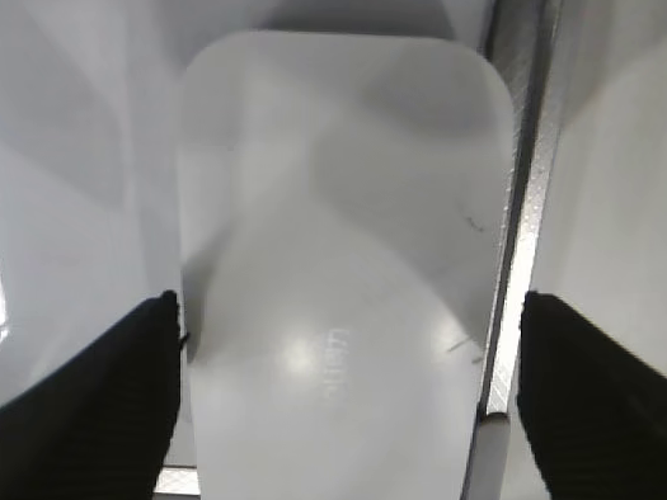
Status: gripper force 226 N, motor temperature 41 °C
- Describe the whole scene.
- A pale grey, rounded rectangular piece with faint raised lettering and a few dark marks fills the middle of the view. Dark, blurry gripper fingers come in from the left and right. Around it are smooth grey surfaces, with a shiny strip running along the right side.
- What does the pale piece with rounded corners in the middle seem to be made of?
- It seems to be made of smooth plastic.
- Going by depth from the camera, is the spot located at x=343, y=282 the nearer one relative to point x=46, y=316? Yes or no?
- Yes
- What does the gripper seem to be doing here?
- Lining up over or gripping something
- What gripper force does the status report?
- The reported gripper force is 226 N.
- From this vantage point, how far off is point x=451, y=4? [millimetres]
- That's 130 mm.
